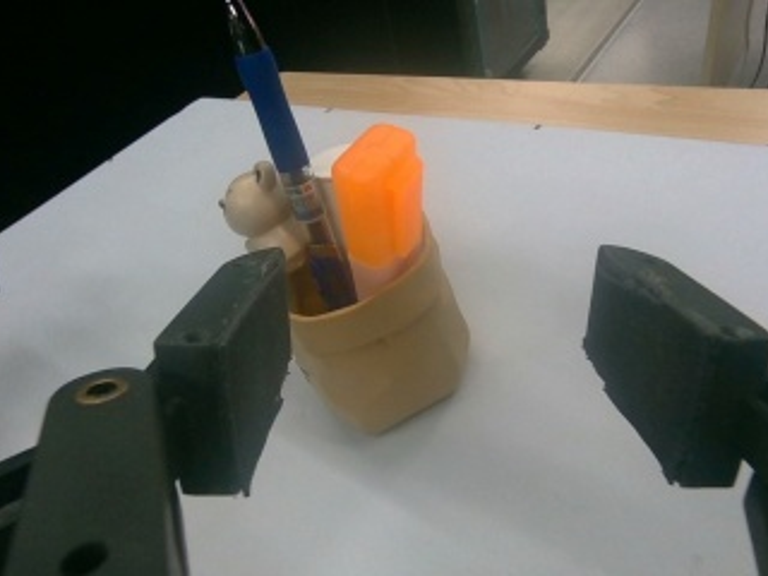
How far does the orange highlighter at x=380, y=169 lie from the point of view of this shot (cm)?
~14.1cm.
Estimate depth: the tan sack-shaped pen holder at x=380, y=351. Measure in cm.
~18.1cm.
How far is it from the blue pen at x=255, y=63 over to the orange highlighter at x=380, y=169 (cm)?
~5.5cm.
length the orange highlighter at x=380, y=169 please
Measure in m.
~0.047m.
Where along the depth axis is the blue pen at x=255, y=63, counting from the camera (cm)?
~15.7cm.
